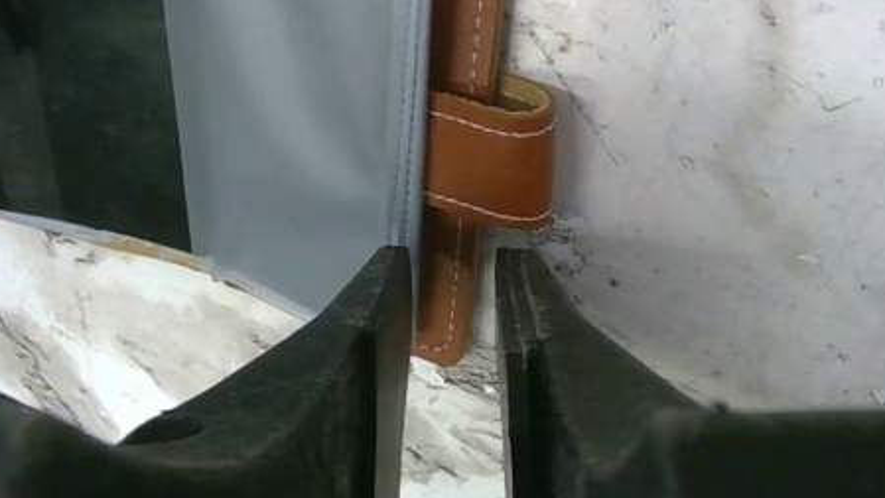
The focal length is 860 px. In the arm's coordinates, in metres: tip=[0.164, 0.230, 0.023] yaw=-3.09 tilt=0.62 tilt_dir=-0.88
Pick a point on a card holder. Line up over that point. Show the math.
Card holder: pixel (491, 109)
Going straight down, the gripper lands at: (470, 248)
Offset right in the image ≈ 0.007 m
Offset up in the image ≈ 0.030 m
Image right, in the arm's axes = (cos(yaw), sin(yaw)) = (cos(-3.09), sin(-3.09)) = (-0.999, -0.052)
Image up, in the arm's axes = (-sin(yaw), cos(yaw)) = (0.052, -0.999)
Move = offset right · image right + offset up · image up = 0.007 · (-0.999, -0.052) + 0.030 · (0.052, -0.999) = (-0.005, -0.030) m
Target = tip + move = (0.164, 0.230) + (-0.005, -0.030) = (0.159, 0.200) m
Distance to move = √((-0.005)² + (-0.030)²) = 0.030 m
Lined up before moving (within 0.02 m)? 0.030 ≥ 0.02, so no
